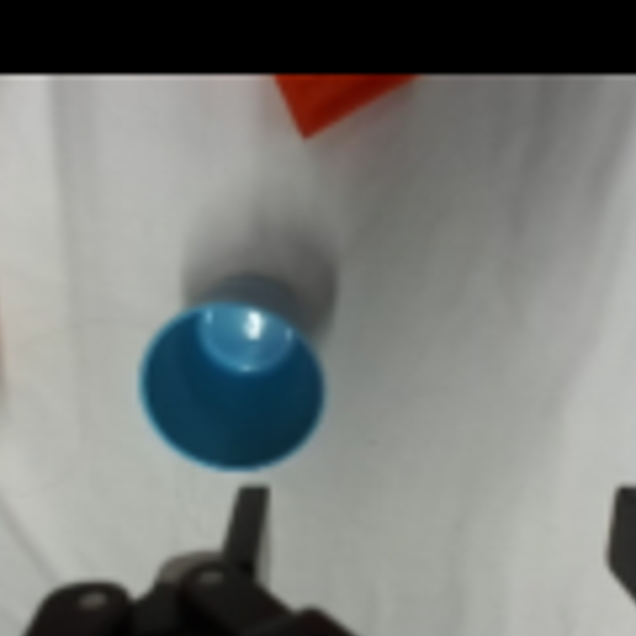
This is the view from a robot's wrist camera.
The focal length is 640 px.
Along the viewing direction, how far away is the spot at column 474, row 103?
31.8 centimetres
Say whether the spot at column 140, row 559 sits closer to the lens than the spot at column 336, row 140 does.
no
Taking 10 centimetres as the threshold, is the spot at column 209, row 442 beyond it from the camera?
yes
